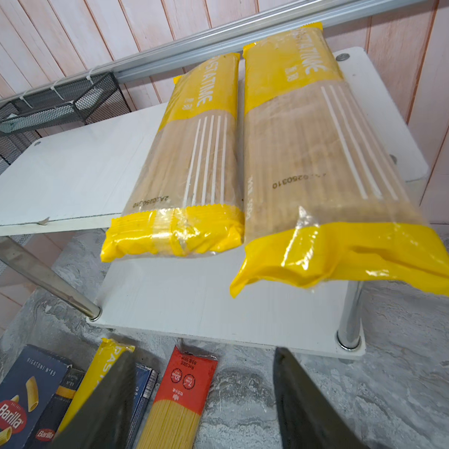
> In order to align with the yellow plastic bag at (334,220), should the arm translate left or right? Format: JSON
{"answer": "right"}
